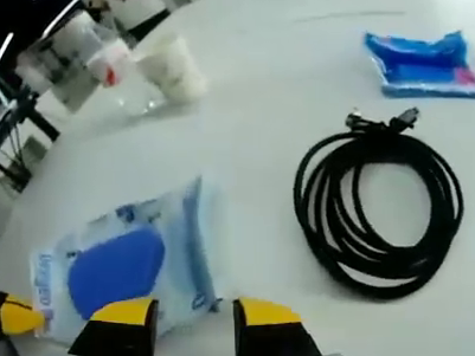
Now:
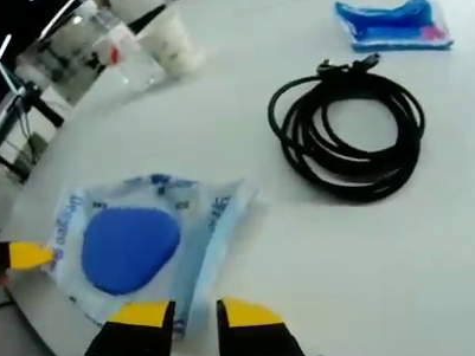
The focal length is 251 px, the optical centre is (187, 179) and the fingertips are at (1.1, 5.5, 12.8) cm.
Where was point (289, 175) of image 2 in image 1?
[310, 261]
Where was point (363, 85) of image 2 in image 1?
[397, 149]
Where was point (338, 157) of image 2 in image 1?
[366, 249]
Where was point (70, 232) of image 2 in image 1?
[53, 290]
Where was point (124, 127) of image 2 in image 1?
[120, 155]
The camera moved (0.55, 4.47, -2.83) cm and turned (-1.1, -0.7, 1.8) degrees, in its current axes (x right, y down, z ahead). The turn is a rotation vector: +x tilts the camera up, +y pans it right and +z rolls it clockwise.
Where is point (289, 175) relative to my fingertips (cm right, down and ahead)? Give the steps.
Same point in image 1: (310, 261)
Lens distortion: too large to triangulate
Estimated depth ≈ 15.7 cm
Right of the camera ≈ 6.7 cm
Down from the camera ≈ -0.3 cm
From the fingertips = (right, down, depth) − fingertips = (6.7, -0.3, 15.7) − (1.1, 5.5, 12.8) = (5.6, -5.8, 2.9) cm
If I closed now, would that point be between the fingertips? no
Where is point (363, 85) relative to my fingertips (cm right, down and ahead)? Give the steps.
Same point in image 1: (397, 149)
Lens distortion: too large to triangulate
Estimated depth ≈ 14.8 cm
Right of the camera ≈ 13.4 cm
Down from the camera ≈ -7.2 cm
From the fingertips = (right, down, depth) − fingertips = (13.4, -7.2, 14.8) − (1.1, 5.5, 12.8) = (12.3, -12.7, 2.0) cm
If I closed now, would that point be between the fingertips? no
